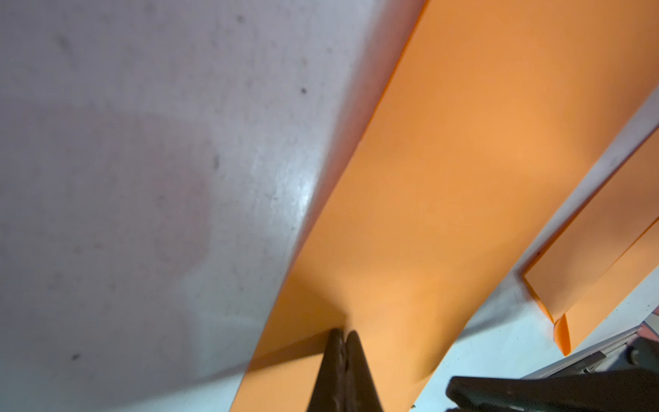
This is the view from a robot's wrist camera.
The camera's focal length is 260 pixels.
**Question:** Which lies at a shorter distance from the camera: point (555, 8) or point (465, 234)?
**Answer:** point (555, 8)

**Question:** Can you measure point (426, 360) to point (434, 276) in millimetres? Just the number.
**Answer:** 63

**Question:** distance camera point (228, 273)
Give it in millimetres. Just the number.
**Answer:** 66

